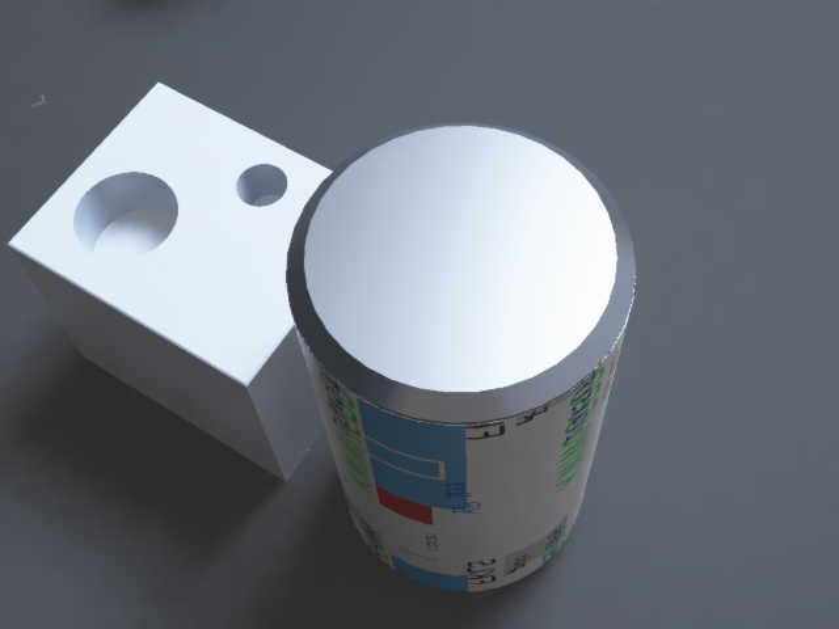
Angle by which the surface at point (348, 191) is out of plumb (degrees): 90
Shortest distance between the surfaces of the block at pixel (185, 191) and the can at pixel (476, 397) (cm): 0.9
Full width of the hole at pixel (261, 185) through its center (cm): 1.3
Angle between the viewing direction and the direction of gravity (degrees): 29
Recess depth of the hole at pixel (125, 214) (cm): 1.7
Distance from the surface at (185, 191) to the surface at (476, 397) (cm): 12.5
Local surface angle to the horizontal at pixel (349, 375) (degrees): 45
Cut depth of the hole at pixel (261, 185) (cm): 1.4
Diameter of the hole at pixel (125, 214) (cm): 2.7
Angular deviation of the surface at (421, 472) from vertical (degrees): 0
